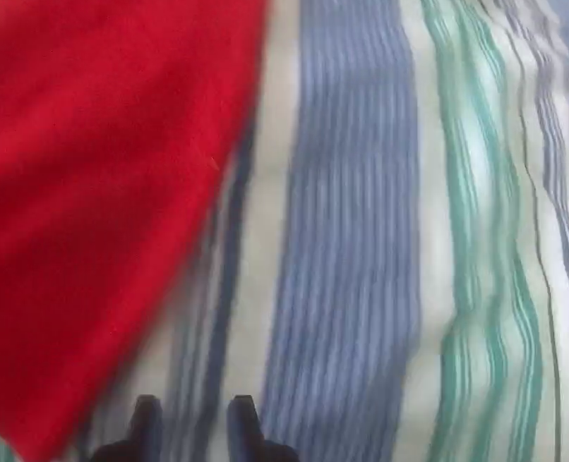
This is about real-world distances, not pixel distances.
- Quick check: how far is the spot at (191, 367) from the spot at (122, 120)?
- approx 8.8cm
- how far the spot at (246, 228) from the spot at (334, 453)
- About 8.0cm apart.
- Could you estimate how far the spot at (191, 367) is from the camera?
- Approximately 12.7cm.
- From this vantage point, how far off is the spot at (334, 453)?
- Depth: 12.8cm.
- Distance between the spot at (223, 377) and the spot at (505, 369) please
- About 10.7cm, straight-line.
